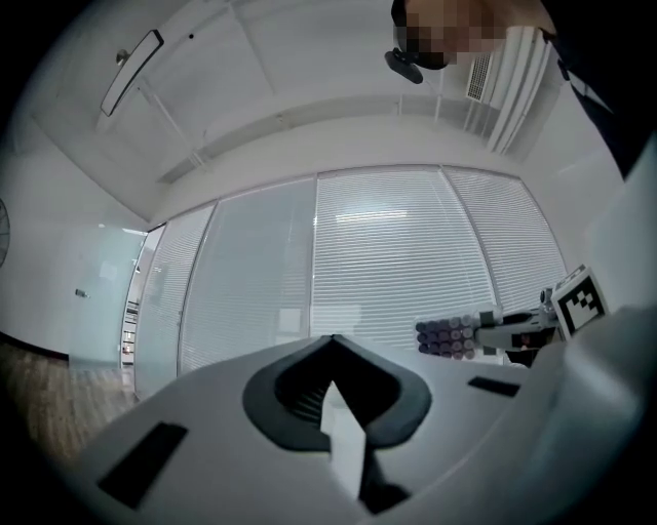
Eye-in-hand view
1. farther from camera: point (263, 340) or point (284, 182)?
Probably point (284, 182).
2. From where this photo was taken, how far away is point (437, 230)? Give it in centimeters. Roughly is fine.
I'd say 76 cm.
3. I need the depth offset of point (295, 154) relative to point (312, 313), please. Give it in centimeters. Roughly is fine.
Around 43 cm deeper.
4. What distance separates point (417, 233) from the camera? Give it in centimeters. Roughly is fine.
I'd say 78 cm.
